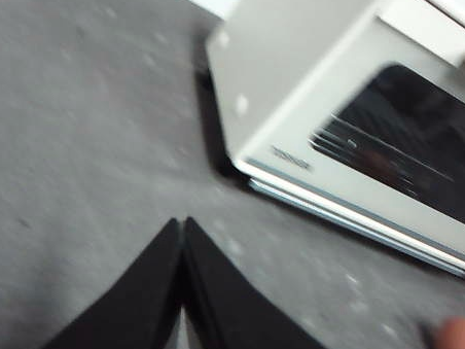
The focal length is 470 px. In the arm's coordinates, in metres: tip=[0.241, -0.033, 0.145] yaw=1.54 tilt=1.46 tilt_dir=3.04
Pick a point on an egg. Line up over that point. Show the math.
Egg: pixel (464, 343)
Going straight down, the gripper lands: below the image
Error right in the image ≈ 0.305 m
Error up in the image ≈ 0.138 m
Image right, in the arm's axes = (cos(yaw), sin(yaw)) = (cos(1.54), sin(1.54)) = (0.031, 1.000)
Image up, in the arm's axes = (-sin(yaw), cos(yaw)) = (-1.000, 0.031)
Move = error right × image right + error up × image up = 0.305 × (0.031, 1.000) + 0.138 × (-1.000, 0.031) = (-0.129, 0.309) m
New position = tip + move = (0.241, -0.033) + (-0.129, 0.309) = (0.112, 0.276) m
Length of the move = √((-0.129)² + 0.309²) = 0.335 m
Lined up before the move (within 0.02 m)? 0.335 ≥ 0.02, so no
